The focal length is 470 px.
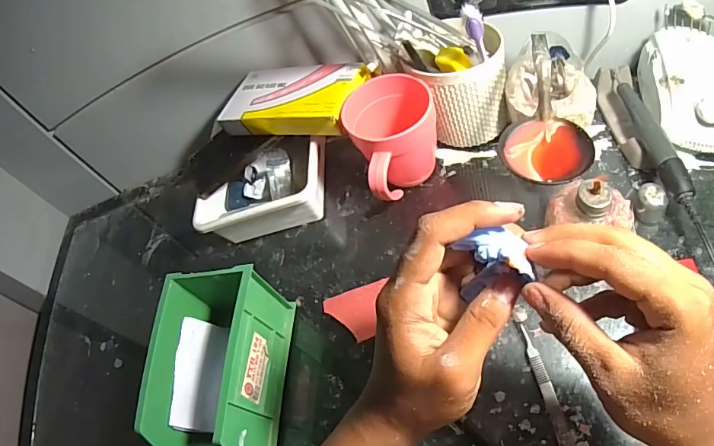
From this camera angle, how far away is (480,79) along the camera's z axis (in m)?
0.404

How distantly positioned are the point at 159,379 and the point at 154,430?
0.146 feet

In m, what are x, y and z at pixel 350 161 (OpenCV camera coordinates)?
(-0.008, -0.070, 0.533)

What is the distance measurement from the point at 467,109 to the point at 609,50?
0.223 metres

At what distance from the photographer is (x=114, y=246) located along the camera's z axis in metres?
0.605

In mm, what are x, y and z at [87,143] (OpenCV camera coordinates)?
(-396, -140, 608)

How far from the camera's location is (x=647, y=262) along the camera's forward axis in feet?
0.635

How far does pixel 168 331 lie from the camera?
39.0 cm

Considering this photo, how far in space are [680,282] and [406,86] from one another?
32.2cm

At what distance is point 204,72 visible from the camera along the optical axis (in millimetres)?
529

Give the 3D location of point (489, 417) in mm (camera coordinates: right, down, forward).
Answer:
(103, 149, 331)

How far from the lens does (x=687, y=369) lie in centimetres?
17.1

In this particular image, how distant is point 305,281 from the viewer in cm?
45.9

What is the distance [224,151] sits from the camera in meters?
0.498

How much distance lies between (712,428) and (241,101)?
50.1cm

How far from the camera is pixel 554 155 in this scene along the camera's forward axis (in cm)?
33.0
